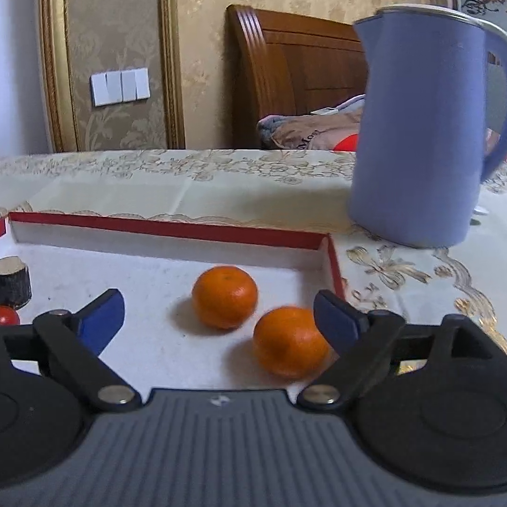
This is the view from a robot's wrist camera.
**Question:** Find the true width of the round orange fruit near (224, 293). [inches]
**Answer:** 1.7

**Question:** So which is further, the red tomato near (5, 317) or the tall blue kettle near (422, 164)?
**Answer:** tall blue kettle

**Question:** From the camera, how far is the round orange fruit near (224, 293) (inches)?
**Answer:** 8.4

